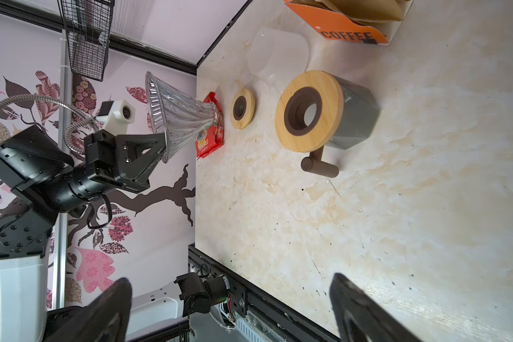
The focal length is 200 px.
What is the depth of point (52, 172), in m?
0.289
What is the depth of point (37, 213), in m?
0.284
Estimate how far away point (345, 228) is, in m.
0.322
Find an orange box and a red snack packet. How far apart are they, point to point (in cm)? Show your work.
Orange box: pixel (331, 23), depth ≈ 29.4 cm
Red snack packet: pixel (211, 136), depth ≈ 63.8 cm
Gap in the image plane ≈ 23.0 cm
Depth gap = 63.8 - 29.4 = 34.4 cm
Straight-line distance = √(gap in the image plane² + depth gap²) = √(23.0² + 34.4²) = 41.4 cm
